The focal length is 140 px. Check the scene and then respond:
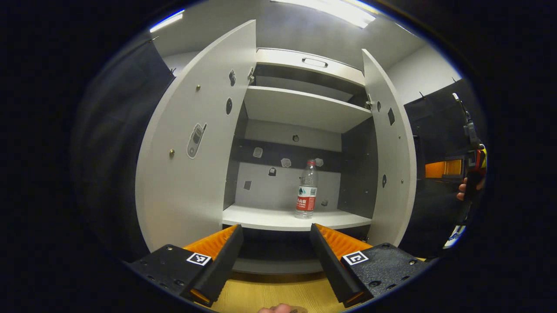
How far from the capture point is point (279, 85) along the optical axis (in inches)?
21.49

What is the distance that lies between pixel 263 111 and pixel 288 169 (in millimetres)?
300

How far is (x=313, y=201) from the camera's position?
1.376 feet

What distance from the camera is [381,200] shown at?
32.2 centimetres

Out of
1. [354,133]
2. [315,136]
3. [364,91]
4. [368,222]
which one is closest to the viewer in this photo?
[368,222]

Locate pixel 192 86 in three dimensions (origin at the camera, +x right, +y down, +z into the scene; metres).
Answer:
(-0.096, -0.093, 0.114)

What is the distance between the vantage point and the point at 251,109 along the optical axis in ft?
1.711

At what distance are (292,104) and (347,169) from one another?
0.400m

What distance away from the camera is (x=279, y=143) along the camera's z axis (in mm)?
625

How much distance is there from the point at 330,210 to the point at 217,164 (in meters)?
0.552

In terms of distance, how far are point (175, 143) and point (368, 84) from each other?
63.6 centimetres

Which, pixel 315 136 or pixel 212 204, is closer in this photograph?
pixel 212 204

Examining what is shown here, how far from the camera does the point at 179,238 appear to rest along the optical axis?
11.3 cm

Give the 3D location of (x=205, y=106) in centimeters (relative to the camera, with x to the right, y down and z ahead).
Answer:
(-10.0, -8.3, 16.2)

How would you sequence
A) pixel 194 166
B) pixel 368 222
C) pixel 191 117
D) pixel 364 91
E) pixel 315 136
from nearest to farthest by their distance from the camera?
1. pixel 191 117
2. pixel 194 166
3. pixel 368 222
4. pixel 364 91
5. pixel 315 136

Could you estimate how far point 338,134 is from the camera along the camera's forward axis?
0.654 metres

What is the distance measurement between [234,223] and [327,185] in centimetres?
46.9

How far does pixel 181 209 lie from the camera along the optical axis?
132 mm

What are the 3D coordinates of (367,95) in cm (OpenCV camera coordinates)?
(35.9, -28.7, 41.8)

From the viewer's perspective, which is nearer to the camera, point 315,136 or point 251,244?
point 251,244

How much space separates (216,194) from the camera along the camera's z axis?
263 millimetres

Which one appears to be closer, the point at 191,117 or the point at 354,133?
the point at 191,117

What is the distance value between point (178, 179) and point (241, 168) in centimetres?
46.9
